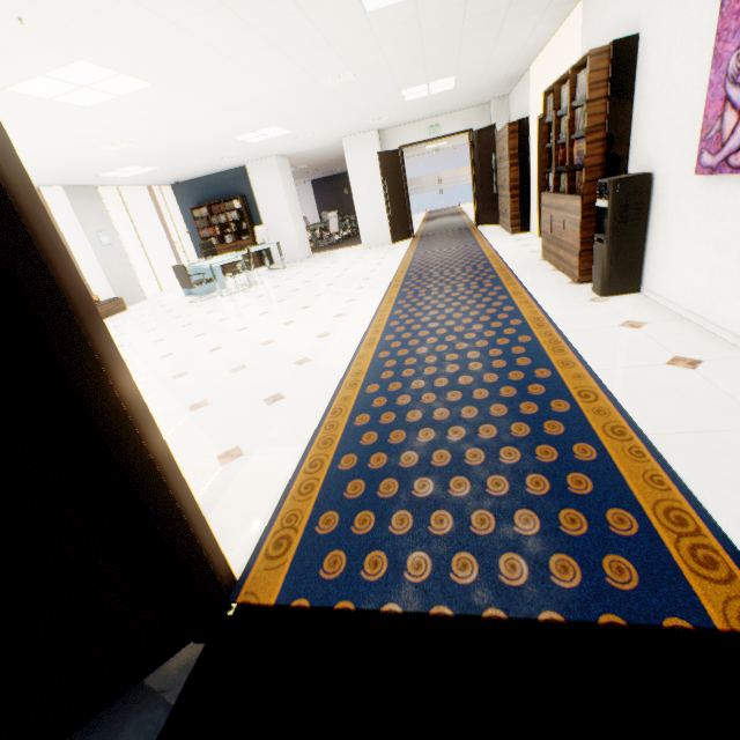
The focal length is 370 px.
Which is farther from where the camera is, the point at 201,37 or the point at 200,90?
the point at 200,90

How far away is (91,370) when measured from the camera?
103 cm

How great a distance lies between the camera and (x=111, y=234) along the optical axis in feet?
32.1

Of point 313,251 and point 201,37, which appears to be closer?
point 201,37

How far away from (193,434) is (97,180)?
947cm

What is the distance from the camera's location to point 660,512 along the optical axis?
1.50 m

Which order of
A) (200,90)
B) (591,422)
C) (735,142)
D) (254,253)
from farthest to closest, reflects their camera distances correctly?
(254,253)
(200,90)
(735,142)
(591,422)

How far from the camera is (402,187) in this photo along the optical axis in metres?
10.9

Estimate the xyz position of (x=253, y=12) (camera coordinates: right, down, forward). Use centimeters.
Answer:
(-101, -311, 321)

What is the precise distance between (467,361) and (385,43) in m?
4.17

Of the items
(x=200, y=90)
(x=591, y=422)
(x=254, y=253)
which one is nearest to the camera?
(x=591, y=422)

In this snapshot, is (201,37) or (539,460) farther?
(201,37)

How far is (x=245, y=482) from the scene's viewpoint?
221 centimetres

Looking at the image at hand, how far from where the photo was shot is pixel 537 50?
19.9 ft

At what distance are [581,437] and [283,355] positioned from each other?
302 cm

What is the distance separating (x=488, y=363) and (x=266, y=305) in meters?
4.79

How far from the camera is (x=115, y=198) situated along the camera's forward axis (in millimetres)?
77562

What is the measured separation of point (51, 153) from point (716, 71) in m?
8.35

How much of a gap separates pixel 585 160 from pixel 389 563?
427cm

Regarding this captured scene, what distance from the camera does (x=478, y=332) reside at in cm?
359

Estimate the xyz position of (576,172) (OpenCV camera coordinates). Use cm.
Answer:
(234, -224, 420)

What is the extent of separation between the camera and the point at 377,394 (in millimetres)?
2854

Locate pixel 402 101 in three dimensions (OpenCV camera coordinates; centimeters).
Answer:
(67, -548, 754)
